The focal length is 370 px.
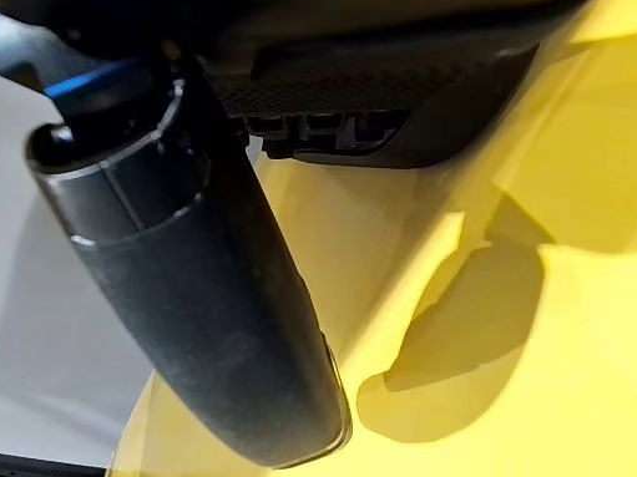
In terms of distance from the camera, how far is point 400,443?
0.12 meters

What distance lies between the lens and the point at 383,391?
0.13 m

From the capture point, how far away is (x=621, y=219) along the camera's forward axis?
0.318ft

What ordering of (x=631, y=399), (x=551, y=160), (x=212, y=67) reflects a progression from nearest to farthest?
(x=212, y=67)
(x=631, y=399)
(x=551, y=160)

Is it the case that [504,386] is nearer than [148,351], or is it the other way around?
[148,351]

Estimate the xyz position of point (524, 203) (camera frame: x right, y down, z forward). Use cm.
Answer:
(6.1, -1.0, 11.7)

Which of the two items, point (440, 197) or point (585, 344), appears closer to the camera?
point (585, 344)

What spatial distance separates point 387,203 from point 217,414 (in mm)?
112

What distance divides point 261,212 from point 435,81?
0.04 m

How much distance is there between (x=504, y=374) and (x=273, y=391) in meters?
0.07

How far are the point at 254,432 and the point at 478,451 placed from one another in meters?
0.07

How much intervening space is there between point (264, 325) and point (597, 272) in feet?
0.27

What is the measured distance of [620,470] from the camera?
79mm

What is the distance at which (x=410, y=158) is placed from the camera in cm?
13.8

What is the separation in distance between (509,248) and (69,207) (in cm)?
11.3

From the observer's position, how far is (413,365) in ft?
0.41

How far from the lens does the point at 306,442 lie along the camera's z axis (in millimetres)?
83

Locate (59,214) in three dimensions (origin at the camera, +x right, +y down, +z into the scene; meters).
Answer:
(-0.039, -0.004, 0.055)

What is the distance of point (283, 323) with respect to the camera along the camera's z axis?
0.235ft

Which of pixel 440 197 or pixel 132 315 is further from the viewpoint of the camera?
pixel 440 197

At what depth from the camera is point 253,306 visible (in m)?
0.07

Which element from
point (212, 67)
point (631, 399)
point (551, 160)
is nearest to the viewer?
point (212, 67)

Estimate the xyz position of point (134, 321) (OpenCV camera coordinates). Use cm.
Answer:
(-3.2, 1.4, 6.2)
